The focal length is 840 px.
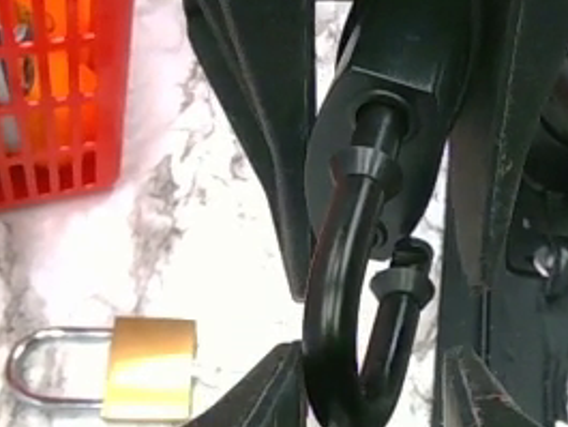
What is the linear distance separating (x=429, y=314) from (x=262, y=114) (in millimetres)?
423

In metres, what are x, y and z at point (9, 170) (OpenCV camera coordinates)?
(-0.168, -0.026, 0.554)

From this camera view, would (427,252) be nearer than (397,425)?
Yes

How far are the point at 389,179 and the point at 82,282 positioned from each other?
44.5cm

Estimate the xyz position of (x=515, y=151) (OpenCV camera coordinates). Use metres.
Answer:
(0.052, -0.014, 0.184)

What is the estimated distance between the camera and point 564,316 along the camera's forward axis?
22.84 inches

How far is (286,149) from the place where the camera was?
0.179m

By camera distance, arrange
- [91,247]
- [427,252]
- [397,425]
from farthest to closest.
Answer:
[91,247]
[397,425]
[427,252]

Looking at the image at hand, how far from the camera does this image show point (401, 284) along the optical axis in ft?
0.509

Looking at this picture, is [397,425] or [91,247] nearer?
[397,425]

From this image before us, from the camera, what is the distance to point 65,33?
459 millimetres

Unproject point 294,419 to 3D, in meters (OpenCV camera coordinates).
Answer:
(0.002, 0.032, 0.129)

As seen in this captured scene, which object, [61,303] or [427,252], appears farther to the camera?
[61,303]

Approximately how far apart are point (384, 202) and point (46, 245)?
464mm

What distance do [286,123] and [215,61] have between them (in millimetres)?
43

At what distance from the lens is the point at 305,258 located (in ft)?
0.648

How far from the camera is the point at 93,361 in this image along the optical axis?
539mm

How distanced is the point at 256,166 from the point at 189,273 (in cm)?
37.8

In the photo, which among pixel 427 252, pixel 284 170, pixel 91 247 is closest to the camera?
pixel 427 252

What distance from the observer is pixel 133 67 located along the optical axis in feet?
2.215

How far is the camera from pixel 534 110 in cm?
18.0

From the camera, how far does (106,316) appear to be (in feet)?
1.828

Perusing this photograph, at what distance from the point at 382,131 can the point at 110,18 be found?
326mm
